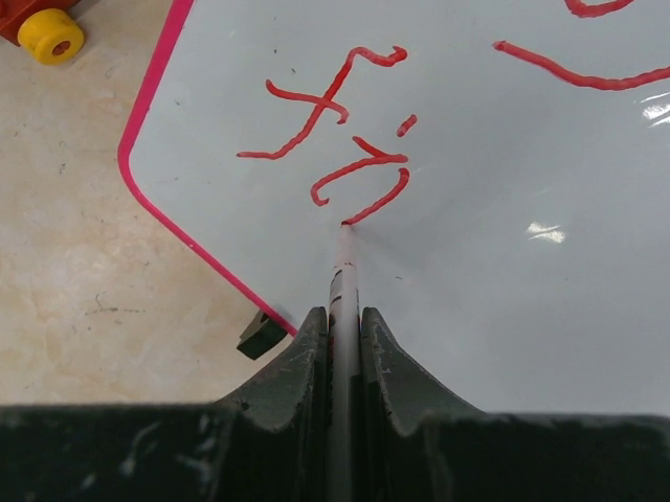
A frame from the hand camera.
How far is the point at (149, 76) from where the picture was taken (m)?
0.188m
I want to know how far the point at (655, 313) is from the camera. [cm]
16.0cm
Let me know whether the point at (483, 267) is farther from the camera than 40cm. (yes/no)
no
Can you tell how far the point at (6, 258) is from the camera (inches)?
10.1in
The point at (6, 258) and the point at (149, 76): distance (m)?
0.147m
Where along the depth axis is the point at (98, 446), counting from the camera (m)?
0.032m
